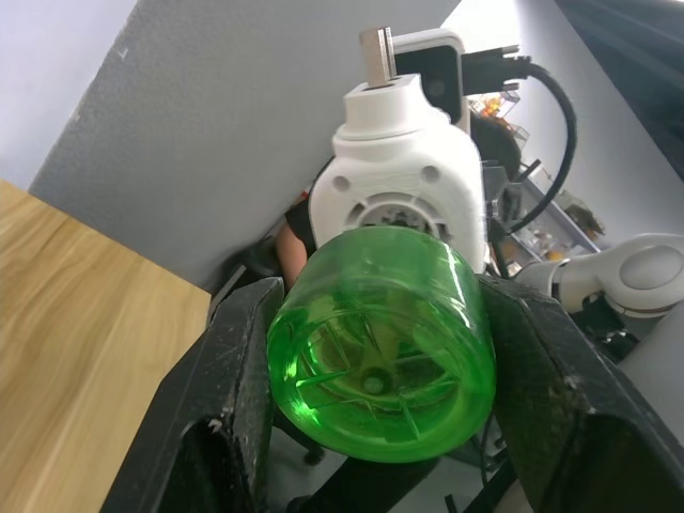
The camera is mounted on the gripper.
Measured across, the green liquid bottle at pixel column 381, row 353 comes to four centimetres.
